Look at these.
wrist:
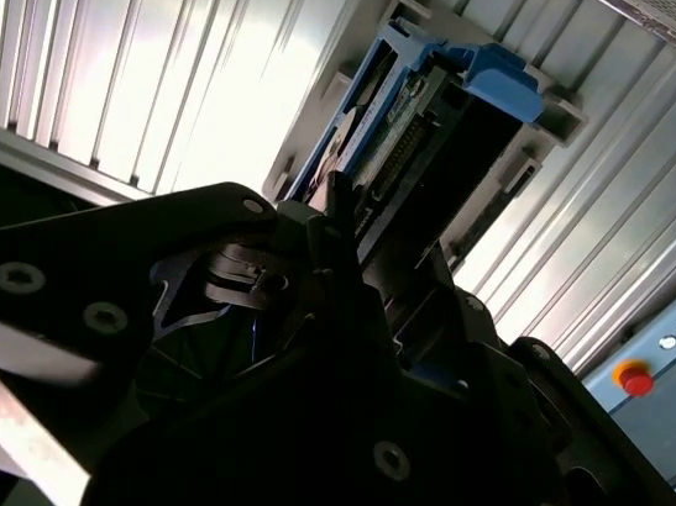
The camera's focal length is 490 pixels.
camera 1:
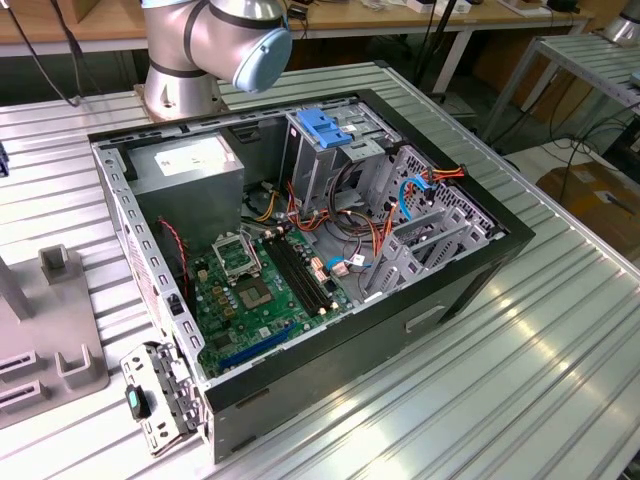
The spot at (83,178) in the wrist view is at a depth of 471 millimeters.
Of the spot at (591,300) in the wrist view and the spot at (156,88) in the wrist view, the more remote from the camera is the spot at (591,300) in the wrist view.
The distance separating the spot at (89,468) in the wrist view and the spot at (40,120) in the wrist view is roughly 479 millimeters.
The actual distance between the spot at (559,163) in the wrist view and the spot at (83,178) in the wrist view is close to 451 millimeters.
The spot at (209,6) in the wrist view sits 396 millimeters from the camera.
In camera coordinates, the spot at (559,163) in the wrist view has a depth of 447 millimeters.
